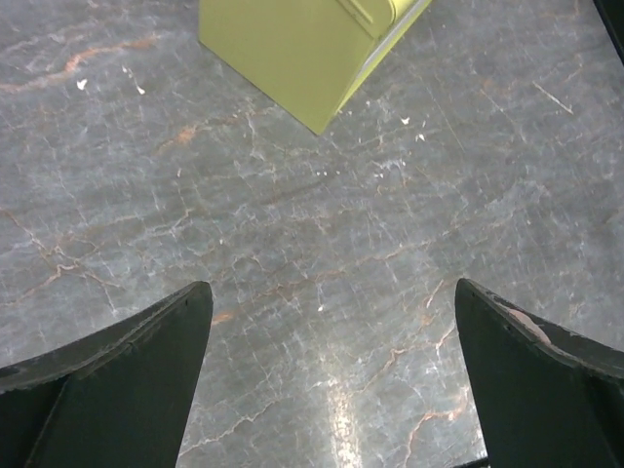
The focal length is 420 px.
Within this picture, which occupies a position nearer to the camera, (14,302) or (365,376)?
(14,302)

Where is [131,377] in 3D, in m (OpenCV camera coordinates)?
(-0.038, 0.030, 0.090)

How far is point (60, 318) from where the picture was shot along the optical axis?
33.0 centimetres

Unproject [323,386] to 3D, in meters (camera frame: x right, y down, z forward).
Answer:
(0.010, 0.133, 0.366)

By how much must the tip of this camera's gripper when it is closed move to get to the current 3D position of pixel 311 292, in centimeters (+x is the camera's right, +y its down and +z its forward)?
(-0.7, 3.5, 23.6)

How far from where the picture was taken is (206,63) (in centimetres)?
41.5

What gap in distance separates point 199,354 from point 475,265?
0.368 metres

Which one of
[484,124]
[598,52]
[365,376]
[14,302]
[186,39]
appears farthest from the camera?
[598,52]

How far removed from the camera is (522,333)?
0.304ft

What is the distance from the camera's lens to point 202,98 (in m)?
0.405

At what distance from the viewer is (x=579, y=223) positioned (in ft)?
1.606

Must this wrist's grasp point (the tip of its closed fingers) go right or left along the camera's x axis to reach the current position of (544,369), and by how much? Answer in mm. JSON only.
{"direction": "right", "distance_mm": 40}

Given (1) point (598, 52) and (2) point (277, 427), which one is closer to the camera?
(2) point (277, 427)

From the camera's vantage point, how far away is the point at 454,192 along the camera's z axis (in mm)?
453

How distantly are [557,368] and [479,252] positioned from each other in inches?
15.27

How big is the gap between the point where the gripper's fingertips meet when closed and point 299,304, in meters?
0.235

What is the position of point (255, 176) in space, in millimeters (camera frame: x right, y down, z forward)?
(-52, -53, 399)

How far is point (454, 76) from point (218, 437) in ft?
1.496

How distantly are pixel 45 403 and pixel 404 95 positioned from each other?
0.465 m

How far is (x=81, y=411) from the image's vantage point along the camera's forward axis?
7.3 centimetres

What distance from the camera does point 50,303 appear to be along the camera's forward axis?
33.1 centimetres

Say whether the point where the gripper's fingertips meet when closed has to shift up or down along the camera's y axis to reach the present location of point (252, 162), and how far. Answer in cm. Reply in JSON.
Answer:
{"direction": "up", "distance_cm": 8.7}

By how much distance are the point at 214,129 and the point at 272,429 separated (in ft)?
0.889

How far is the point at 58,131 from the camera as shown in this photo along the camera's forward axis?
36.5 centimetres

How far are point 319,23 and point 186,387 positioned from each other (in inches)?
10.79

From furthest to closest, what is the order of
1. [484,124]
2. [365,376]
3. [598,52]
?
[598,52] > [484,124] > [365,376]
